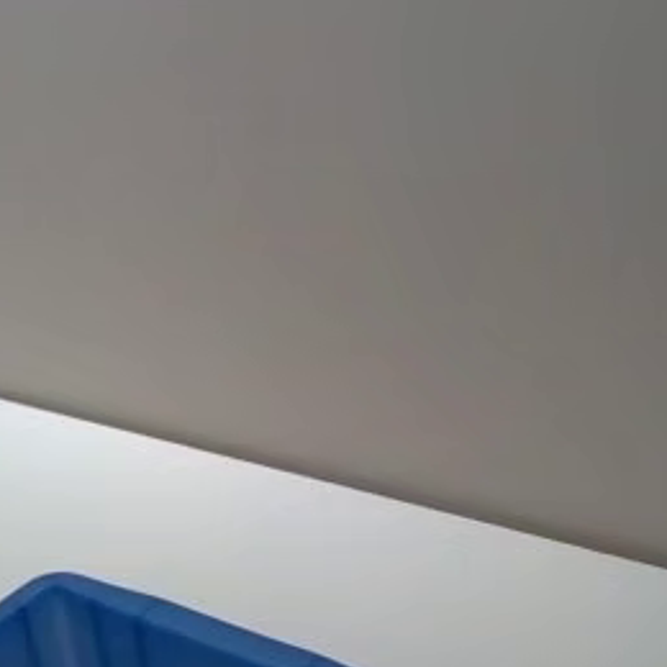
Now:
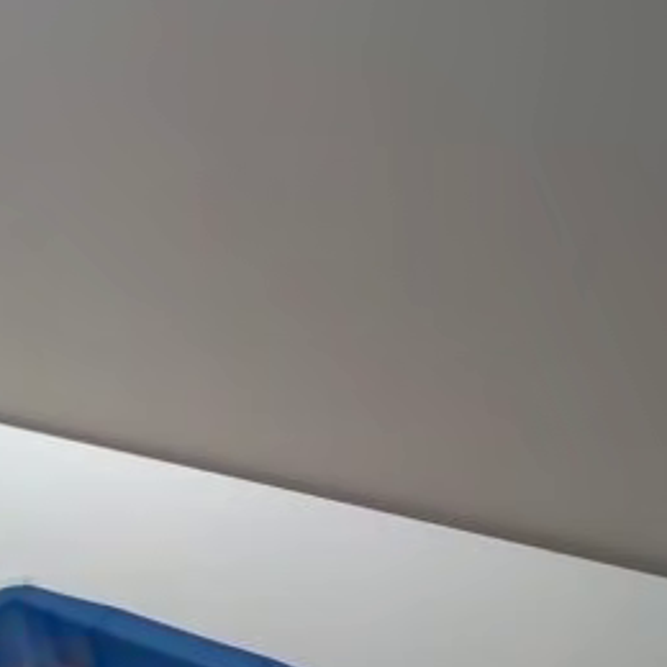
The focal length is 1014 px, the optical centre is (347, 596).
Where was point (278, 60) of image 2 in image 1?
[331, 43]
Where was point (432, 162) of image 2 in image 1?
[487, 152]
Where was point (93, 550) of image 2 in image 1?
[127, 539]
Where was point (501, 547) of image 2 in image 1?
[542, 547]
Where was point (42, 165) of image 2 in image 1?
[84, 146]
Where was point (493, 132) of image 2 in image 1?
[552, 121]
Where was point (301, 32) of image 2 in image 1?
[356, 14]
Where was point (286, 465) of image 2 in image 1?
[322, 458]
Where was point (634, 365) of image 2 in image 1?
out of view
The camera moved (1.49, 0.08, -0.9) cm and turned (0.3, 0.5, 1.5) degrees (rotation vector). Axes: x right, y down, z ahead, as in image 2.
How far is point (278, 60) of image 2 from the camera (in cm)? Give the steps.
Same point in image 1: (331, 43)
Lens distortion: small
Corrected for the turn = (331, 43) rotated by (-0.3, -0.5, -1.5) degrees = (308, 50)
Shift in x = 308 − 278 = 30 px
Pixels from centre = 308 − 347 = -39 px
Depth = (focal length × move right − pixels from centre × move ahead) / shift = (1014 × 1.49 − (-39) × (-0.9)) / 30 = (1510.86 − 35.1) / 30 = 1475.76 / 30 = 49.2 cm
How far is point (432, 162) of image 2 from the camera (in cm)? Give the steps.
Same point in image 1: (487, 152)
Lens distortion: small
Corrected for the turn = (487, 152) rotated by (-0.3, -0.5, -1.5) degrees = (466, 155)
Shift in x = 466 − 432 = 34 px
Pixels from centre = 466 − 347 = 119 px
Depth = (focal length × move right − pixels from centre × move ahead) / shift = (1014 × 1.49 − 119 × (-0.9)) / 34 = (1510.86 − (-107.1)) / 34 = 1617.96 / 34 = 47.6 cm
